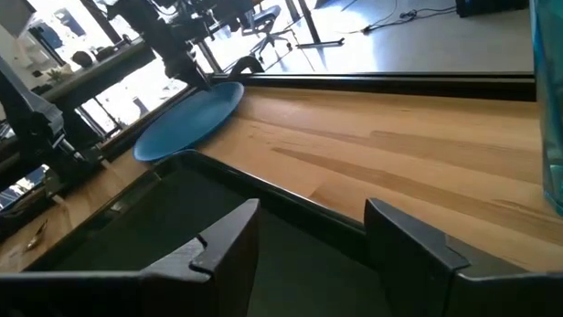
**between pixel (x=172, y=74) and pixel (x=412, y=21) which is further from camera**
Pixel (x=412, y=21)

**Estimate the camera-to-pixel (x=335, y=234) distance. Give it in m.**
0.235 meters

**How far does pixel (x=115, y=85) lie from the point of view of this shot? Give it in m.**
1.023 meters

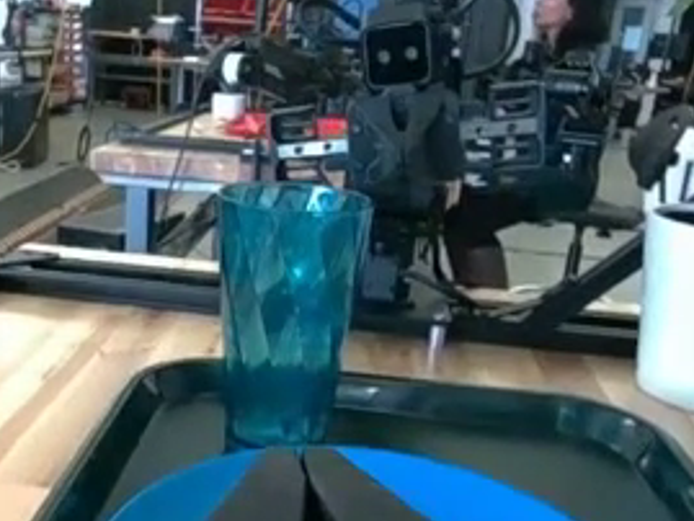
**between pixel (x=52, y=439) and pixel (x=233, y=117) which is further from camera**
Pixel (x=233, y=117)

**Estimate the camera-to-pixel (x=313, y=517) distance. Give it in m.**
0.084 meters

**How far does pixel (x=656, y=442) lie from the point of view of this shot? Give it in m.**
0.560 meters

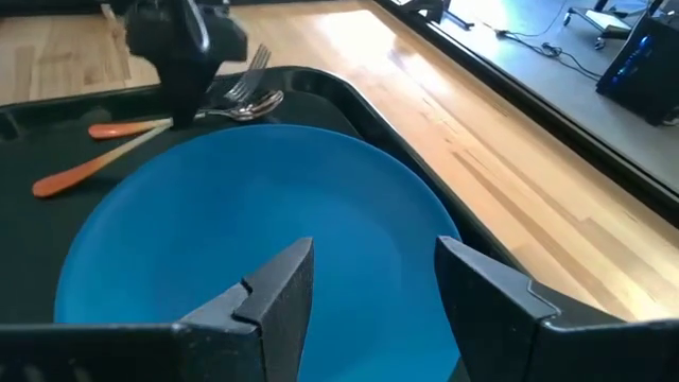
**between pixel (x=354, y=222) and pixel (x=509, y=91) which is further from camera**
Pixel (x=509, y=91)

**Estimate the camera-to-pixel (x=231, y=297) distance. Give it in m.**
0.066 meters

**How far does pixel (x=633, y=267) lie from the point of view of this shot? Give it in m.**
0.276 meters

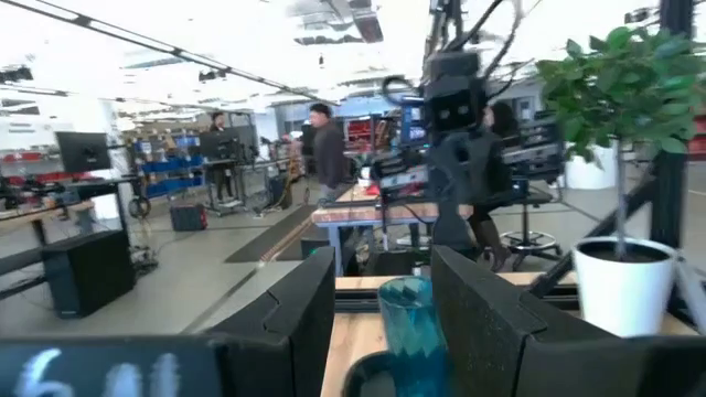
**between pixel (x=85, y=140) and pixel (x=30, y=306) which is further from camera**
Pixel (x=85, y=140)

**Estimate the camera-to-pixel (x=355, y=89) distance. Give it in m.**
5.292 meters

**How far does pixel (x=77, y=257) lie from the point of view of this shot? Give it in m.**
2.807 meters

